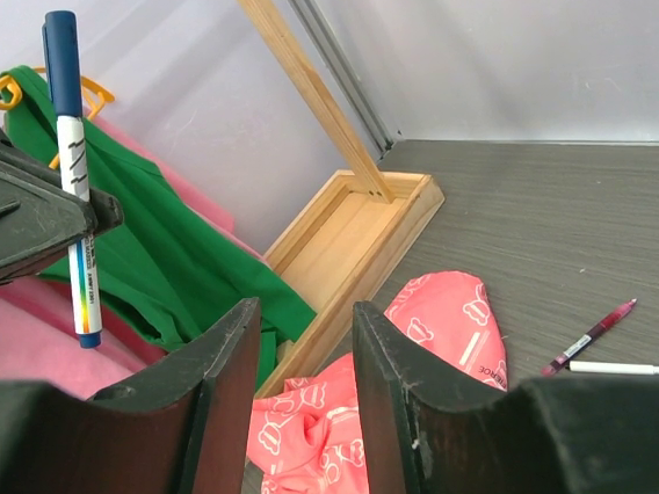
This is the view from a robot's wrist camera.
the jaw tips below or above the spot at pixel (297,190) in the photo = below
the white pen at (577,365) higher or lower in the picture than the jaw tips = lower
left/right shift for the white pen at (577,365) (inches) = right by 10.2
